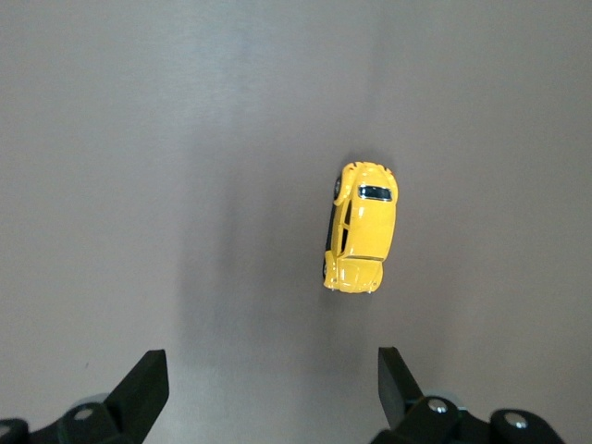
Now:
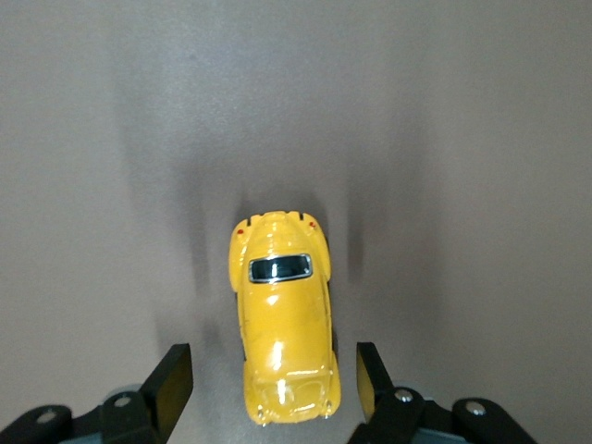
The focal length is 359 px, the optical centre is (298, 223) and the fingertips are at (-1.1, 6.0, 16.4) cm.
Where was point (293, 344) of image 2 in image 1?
[373, 238]
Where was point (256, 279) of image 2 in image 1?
[362, 195]
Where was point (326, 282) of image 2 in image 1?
[396, 207]
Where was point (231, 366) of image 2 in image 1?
[313, 252]
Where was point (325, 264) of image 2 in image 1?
[396, 197]
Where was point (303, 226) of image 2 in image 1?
[387, 173]
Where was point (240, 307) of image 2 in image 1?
[344, 209]
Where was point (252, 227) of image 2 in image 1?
[358, 167]
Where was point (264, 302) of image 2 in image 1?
[364, 208]
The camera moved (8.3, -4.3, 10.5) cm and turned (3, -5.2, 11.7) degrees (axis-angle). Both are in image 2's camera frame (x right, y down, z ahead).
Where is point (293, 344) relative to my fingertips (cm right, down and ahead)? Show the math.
In image 1: (373, 238)
Lens distortion: small
With the camera's turn undone = (373, 238) rotated by (-3, 5.2, -11.7) degrees = (411, 238)
Shift in x = 411 - 293 = 118 px
Pixels from centre = 411 - 298 = 113 px
Depth = (focal length × move right - pixels from centre × move ahead) / shift = (359 × 8.3 - 113 × 10.5) / 118 = (2979.7 - 1186.5) / 118 = 1793.2 / 118 = 15.2 cm
Right of the camera = (x - centre x) × depth / focal length = (293 - 298) × 15.2 / 359 = -0.2 cm
Down from the camera = (y - centre y) × depth / focal length = (344 - 223) × 15.2 / 359 = 5.1 cm
From the fingertips = (right, down, depth) - fingertips = (-0.2, 5.1, 15.2) - (-1.1, 6.0, 16.4) = (0.9, -0.9, -1.2) cm
Would closing now pinch that exact spot? yes
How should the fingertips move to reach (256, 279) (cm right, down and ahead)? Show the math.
In image 1: (362, 195)
Lens distortion: small
With the camera's turn undone = (362, 195) rotated by (-3, 5.2, -11.7) degrees = (390, 197)
Shift in x = 390 - 256 = 134 px
Pixels from centre = 390 - 298 = 92 px
Depth = (focal length × move right - pixels from centre × move ahead) / shift = (359 × 8.3 - 92 × 10.5) / 134 = (2979.7 - 966) / 134 = 2013.7 / 134 = 15.0 cm
Right of the camera = (x - centre x) × depth / focal length = (256 - 298) × 15.0 / 359 = -1.8 cm
Down from the camera = (y - centre y) × depth / focal length = (279 - 223) × 15.0 / 359 = 2.3 cm
From the fingertips = (right, down, depth) - fingertips = (-1.8, 2.3, 15.0) - (-1.1, 6.0, 16.4) = (-0.7, -3.7, -1.4) cm
Would closing now pinch that exact spot? no
